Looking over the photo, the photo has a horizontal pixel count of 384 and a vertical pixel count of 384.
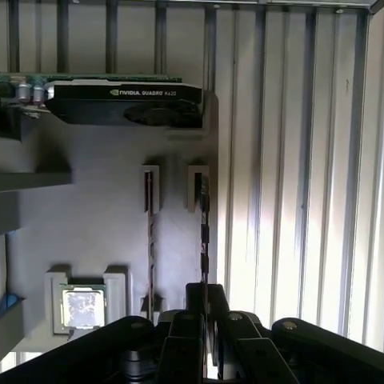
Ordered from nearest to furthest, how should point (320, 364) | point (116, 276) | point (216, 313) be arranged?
point (320, 364), point (216, 313), point (116, 276)

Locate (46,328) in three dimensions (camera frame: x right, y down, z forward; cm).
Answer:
(-11.8, 11.1, 25.0)

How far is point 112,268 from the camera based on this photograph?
251 mm

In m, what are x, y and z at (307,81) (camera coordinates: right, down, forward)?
(0.091, -0.087, 0.251)

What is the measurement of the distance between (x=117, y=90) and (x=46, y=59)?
0.11 meters

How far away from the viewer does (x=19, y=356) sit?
26.4cm

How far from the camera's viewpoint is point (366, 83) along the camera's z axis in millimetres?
253

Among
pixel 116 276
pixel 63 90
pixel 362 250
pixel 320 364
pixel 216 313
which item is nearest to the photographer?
pixel 320 364

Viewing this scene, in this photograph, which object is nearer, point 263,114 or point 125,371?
point 125,371

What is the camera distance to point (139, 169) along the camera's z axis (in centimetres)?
24.5

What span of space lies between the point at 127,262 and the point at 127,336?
0.16m

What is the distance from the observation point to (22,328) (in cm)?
25.3

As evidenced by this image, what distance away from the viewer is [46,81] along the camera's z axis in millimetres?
173

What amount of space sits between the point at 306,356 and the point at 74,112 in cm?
17.5

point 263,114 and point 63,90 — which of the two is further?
point 263,114

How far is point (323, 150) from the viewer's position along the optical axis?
25.6 cm

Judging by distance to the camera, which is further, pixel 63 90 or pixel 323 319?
pixel 323 319

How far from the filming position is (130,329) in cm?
10.5

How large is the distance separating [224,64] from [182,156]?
78 millimetres

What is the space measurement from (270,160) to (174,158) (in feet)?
0.25

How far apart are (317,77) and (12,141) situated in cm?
24.5

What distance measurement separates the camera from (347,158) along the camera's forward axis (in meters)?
0.26

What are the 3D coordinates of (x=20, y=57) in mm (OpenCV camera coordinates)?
(-136, -106, 245)
